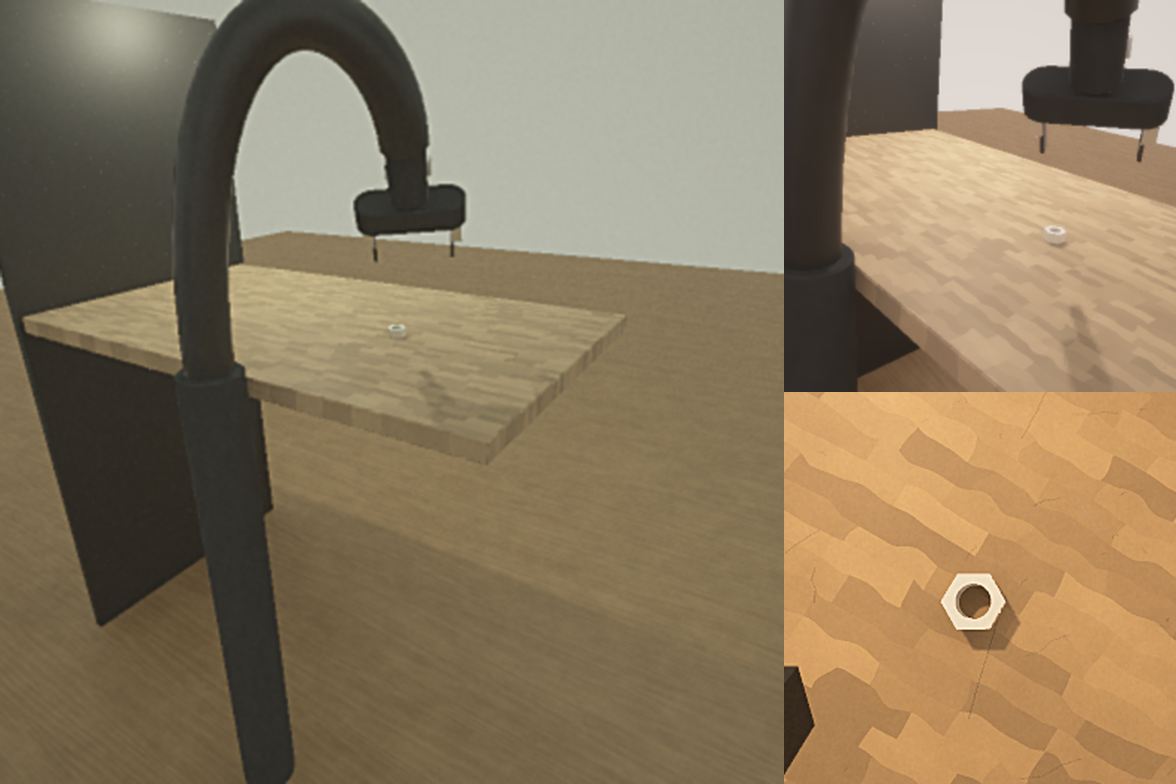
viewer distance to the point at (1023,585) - 235 millimeters.
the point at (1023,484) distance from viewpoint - 238 millimeters.
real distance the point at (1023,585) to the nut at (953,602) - 36 millimeters.
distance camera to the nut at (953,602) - 224 millimeters.
